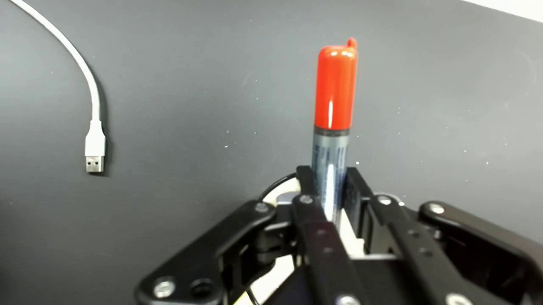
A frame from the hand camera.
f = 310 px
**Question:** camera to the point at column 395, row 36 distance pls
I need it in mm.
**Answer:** Roughly 329 mm.

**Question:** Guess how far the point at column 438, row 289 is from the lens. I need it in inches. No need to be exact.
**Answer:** Roughly 3 in.

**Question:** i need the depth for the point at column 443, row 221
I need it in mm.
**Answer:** Roughly 113 mm.

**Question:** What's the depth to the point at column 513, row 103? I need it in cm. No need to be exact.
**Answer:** Roughly 34 cm.

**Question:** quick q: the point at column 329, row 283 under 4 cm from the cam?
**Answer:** No.

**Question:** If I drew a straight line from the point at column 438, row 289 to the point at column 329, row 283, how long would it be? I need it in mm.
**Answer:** Roughly 25 mm.

